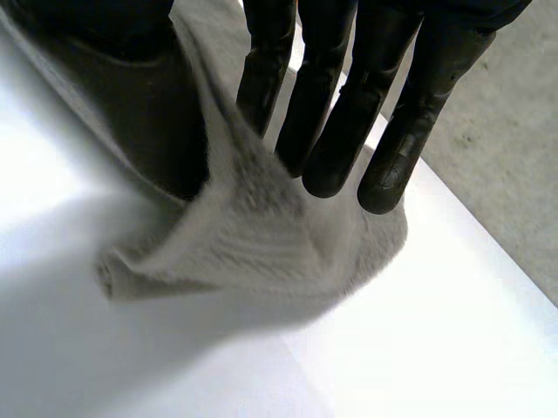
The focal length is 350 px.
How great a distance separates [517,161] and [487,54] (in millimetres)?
177

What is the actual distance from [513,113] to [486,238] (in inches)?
7.94

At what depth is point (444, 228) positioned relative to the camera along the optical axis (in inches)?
18.37

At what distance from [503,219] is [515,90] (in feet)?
0.69

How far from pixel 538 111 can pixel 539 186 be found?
11.6 cm

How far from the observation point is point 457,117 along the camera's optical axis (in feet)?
1.91

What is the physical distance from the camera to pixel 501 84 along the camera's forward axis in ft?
1.76

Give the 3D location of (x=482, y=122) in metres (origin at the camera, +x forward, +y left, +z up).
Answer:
(0.562, -0.341, 0.138)

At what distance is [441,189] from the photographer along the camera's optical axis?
0.57 metres

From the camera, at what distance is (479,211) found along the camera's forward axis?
1.938 ft

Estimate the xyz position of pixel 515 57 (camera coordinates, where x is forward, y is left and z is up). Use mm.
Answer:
(521, -367, 229)

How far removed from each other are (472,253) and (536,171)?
0.643 ft

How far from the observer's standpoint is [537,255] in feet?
1.82

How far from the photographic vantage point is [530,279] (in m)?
0.56

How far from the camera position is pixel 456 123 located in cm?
58.4

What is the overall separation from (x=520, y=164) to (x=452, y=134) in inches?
4.45

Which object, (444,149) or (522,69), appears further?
(444,149)

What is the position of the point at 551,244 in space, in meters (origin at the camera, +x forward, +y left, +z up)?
(0.543, -0.440, -0.061)

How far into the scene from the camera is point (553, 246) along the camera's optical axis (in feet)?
1.78
